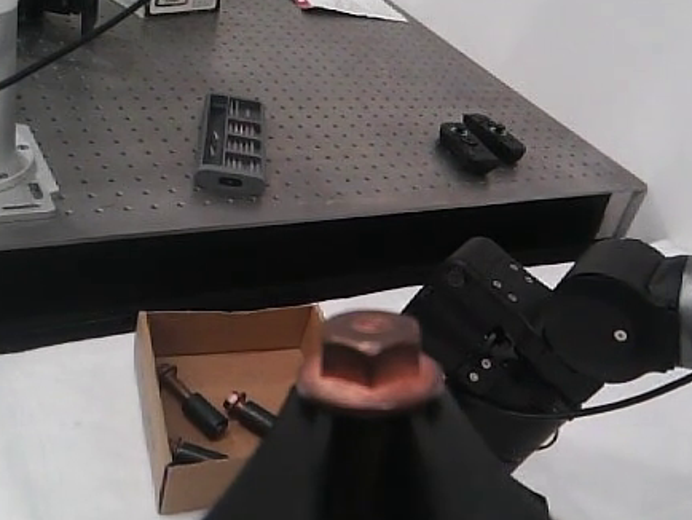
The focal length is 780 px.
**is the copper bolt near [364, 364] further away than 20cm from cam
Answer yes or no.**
No.

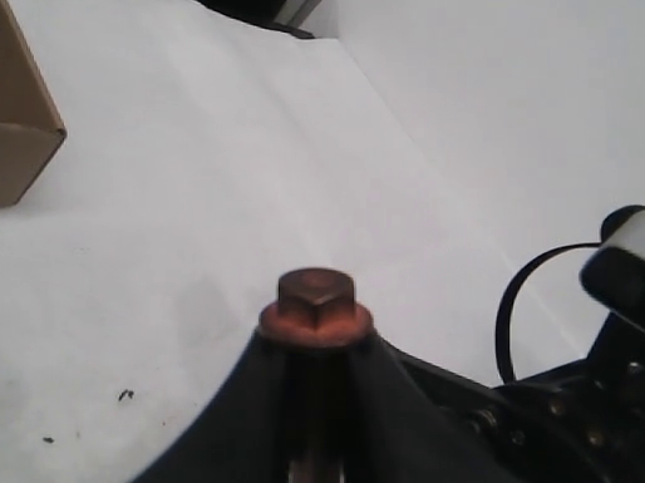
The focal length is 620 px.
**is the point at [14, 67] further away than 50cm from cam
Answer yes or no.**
No.

